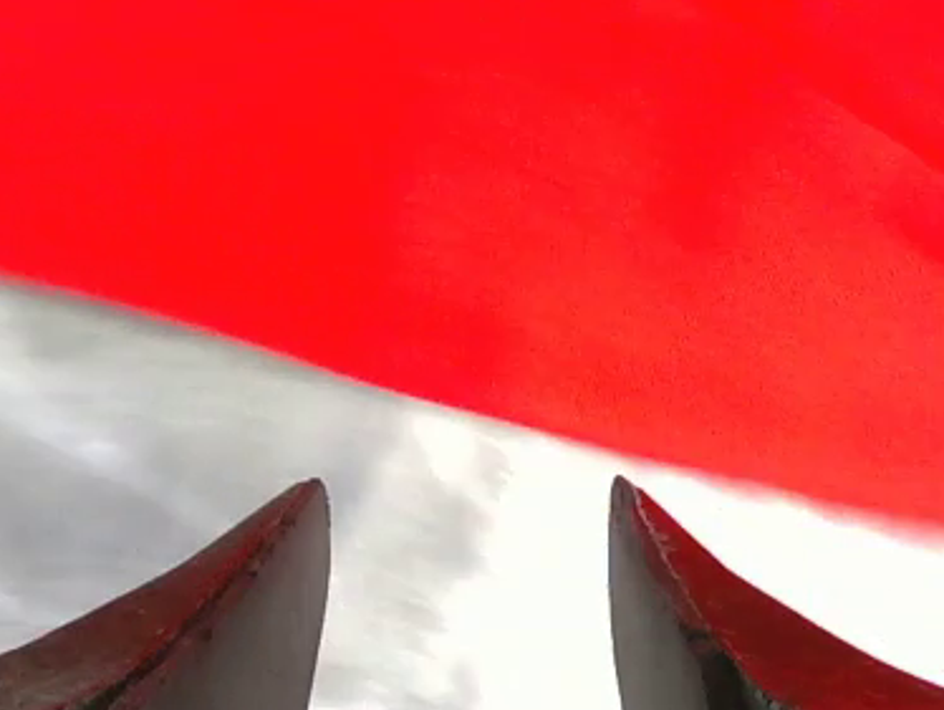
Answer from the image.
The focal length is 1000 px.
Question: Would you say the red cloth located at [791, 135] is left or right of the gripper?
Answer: right

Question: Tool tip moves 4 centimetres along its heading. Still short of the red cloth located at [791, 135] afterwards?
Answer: Yes

